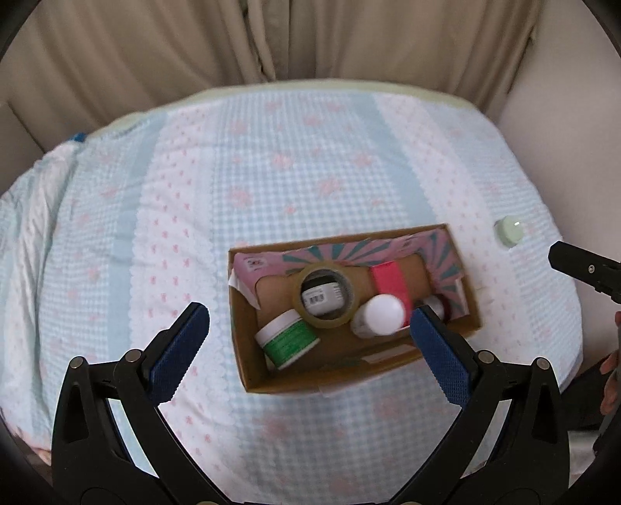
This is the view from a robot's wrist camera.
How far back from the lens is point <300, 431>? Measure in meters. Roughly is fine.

0.26 meters

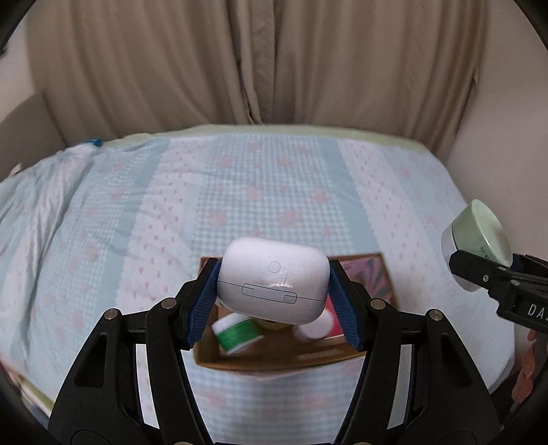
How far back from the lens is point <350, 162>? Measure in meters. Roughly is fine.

0.63 meters

